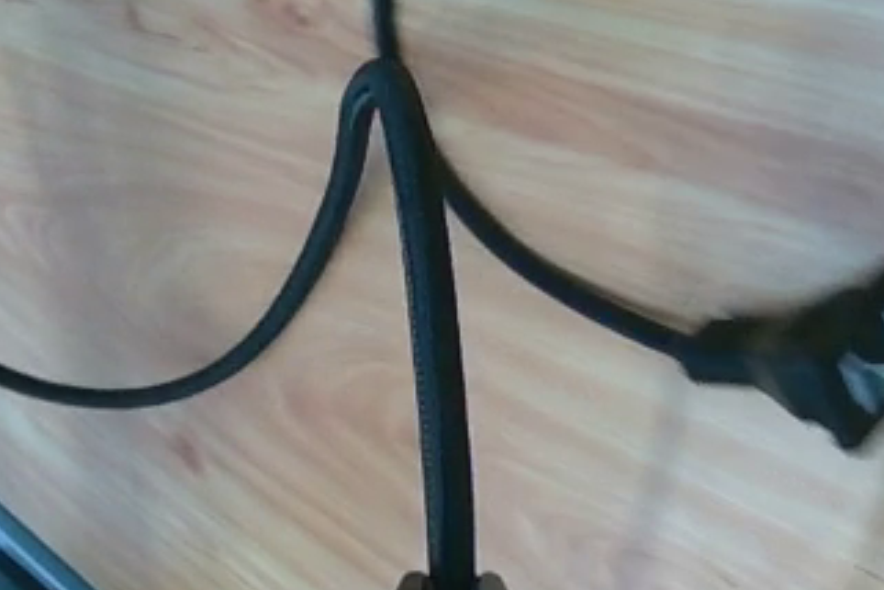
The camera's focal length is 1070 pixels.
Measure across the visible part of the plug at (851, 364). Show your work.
Real size ~ 2.3 cm
Edges: (829, 295), (873, 431)
Size in pixels = sqrt((873 - 829)**2 + (431 - 295)**2) = 143 px
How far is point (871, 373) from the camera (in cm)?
15.3
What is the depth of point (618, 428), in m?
0.226
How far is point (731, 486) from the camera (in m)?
0.210
